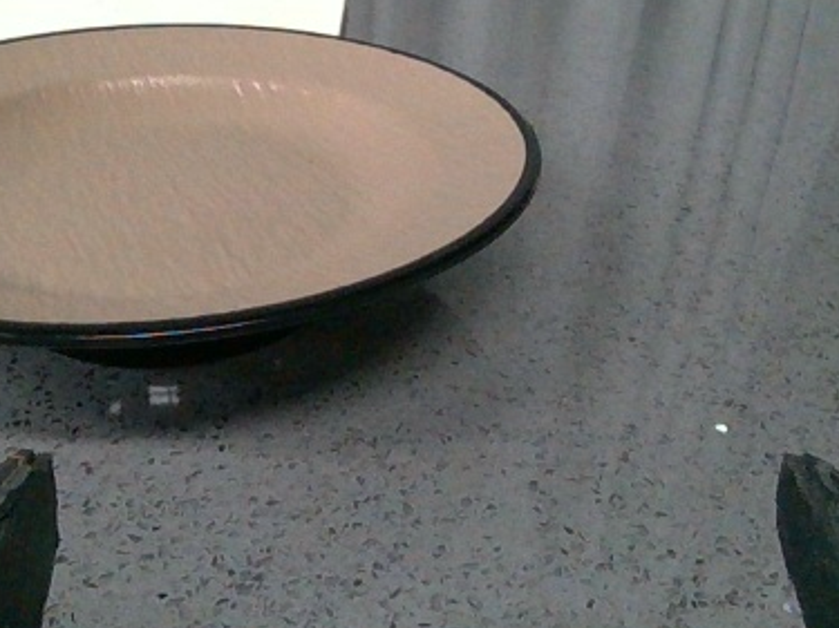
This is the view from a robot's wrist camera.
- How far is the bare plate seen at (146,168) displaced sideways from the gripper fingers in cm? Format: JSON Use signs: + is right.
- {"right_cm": -7.0}
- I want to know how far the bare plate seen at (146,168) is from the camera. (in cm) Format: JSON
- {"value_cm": 30.8}
